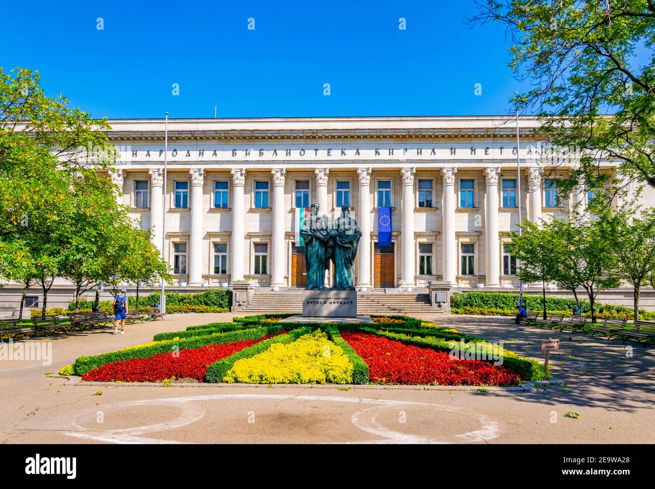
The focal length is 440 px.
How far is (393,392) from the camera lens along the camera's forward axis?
30.0 ft

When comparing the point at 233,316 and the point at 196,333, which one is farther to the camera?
the point at 233,316

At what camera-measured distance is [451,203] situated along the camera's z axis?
3919cm

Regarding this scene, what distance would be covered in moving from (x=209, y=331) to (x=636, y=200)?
19.3 metres

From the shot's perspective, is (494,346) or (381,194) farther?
(381,194)

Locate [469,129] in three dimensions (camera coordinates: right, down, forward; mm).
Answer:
(12546, -10103, 38594)

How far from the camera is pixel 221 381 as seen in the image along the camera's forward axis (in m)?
9.88

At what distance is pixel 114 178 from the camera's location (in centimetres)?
4000

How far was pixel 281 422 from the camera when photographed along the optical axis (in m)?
6.90

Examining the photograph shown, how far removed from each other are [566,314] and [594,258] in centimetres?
894

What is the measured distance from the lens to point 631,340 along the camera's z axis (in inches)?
722

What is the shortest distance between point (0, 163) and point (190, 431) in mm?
16939

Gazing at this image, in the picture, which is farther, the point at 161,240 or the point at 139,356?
the point at 161,240

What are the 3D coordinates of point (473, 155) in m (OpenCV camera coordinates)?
(13.15, -8.04, 39.34)

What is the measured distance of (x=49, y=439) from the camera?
6.09 metres

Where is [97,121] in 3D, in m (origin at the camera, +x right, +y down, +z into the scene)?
(-11.92, -6.40, 22.73)

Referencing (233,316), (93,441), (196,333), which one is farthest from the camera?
(233,316)

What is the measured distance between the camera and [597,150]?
18.8m

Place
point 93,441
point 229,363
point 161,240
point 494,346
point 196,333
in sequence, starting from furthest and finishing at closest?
point 161,240 → point 196,333 → point 494,346 → point 229,363 → point 93,441

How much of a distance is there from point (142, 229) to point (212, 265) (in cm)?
695

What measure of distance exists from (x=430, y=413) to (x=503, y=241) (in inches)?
1373

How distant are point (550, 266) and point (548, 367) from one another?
1663 centimetres

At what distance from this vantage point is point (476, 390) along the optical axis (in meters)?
9.30
